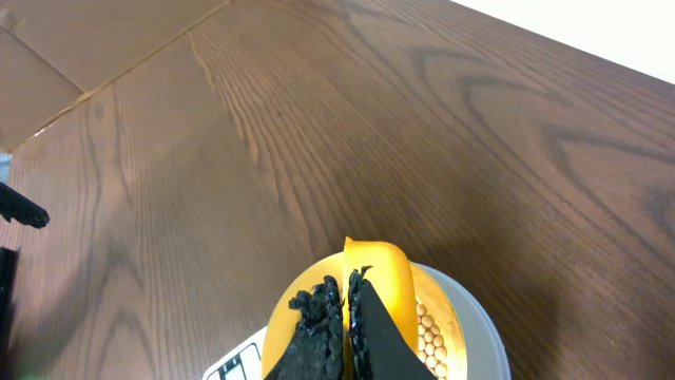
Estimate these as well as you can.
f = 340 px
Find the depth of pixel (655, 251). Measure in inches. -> 9.3
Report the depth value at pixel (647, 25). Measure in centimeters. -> 28.9
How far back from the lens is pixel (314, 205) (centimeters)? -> 36.4
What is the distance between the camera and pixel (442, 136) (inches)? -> 13.9
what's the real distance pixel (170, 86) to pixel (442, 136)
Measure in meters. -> 0.524
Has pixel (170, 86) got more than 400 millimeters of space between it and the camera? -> Yes.
